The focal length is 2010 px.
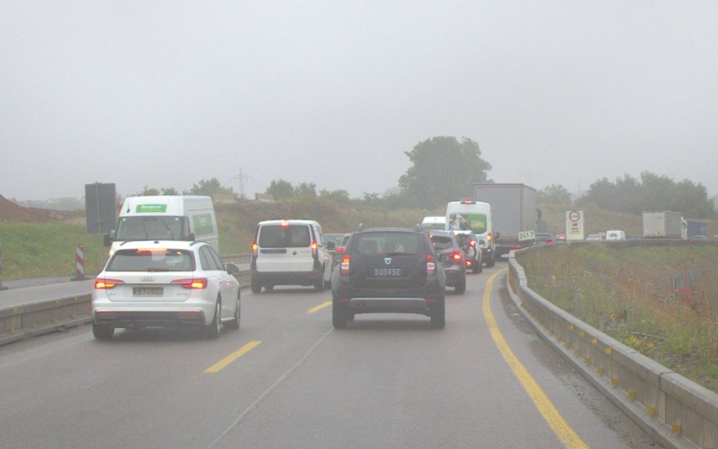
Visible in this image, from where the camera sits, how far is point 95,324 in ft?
107

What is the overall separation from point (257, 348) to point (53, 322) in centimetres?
468

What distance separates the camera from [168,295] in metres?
27.6

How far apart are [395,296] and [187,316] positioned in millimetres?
4543

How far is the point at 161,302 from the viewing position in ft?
90.5

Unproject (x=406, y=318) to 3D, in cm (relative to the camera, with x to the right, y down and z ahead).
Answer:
(73, 144, 3100)

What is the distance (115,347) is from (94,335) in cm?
46

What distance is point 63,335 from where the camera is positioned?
27.6 meters

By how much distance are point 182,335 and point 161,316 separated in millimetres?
396

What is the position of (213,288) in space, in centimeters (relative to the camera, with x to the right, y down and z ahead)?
(-201, 89, 2776)

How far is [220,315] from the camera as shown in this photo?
2779 cm

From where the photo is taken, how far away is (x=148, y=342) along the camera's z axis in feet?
90.8

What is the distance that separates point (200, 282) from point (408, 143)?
4.90 m

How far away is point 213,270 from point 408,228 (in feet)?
13.5

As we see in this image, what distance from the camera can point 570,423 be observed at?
631 inches

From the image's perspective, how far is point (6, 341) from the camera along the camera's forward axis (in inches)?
1066

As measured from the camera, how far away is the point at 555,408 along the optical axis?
689 inches

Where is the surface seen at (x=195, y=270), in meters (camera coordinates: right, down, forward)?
(-2.25, 0.63, 27.74)
